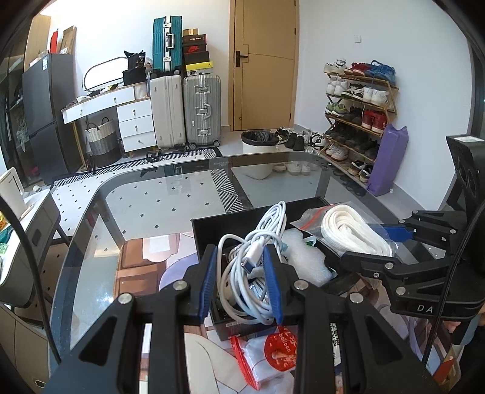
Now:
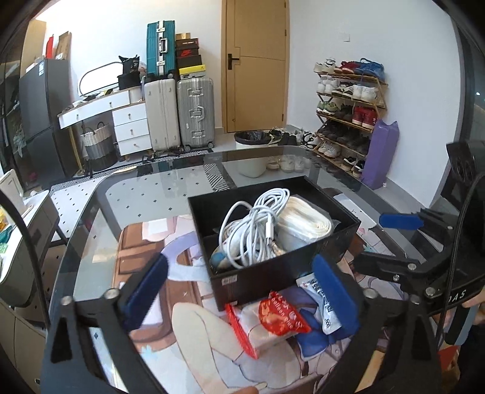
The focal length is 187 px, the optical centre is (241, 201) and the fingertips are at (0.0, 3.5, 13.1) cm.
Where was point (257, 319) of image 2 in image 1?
[263, 355]
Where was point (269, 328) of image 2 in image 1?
[274, 365]
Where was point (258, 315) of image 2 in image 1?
[263, 350]
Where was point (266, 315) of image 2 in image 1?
[272, 352]
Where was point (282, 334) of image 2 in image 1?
[286, 369]
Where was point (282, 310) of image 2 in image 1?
[289, 346]
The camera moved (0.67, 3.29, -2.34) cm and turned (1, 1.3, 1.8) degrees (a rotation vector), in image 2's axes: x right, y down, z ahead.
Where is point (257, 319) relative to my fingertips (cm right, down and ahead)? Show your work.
In image 1: (263, 355)
Lens distortion: too large to triangulate
Estimated depth ~ 14.7 cm
Right of the camera ~ 1.5 cm
Down from the camera ~ 11.0 cm
Offset = (right, down, depth) - fingertips = (1.5, 11.0, 14.7) - (0.0, 3.5, 13.1) = (1.5, 7.5, 1.6) cm
Would closing now pinch that exact spot? no
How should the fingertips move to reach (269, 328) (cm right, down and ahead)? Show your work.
In image 1: (274, 365)
Lens distortion: too large to triangulate
Estimated depth ~ 13.8 cm
Right of the camera ~ 2.4 cm
Down from the camera ~ 11.5 cm
Offset = (right, down, depth) - fingertips = (2.4, 11.5, 13.8) - (0.0, 3.5, 13.1) = (2.4, 8.0, 0.7) cm
Would closing now pinch that exact spot? no
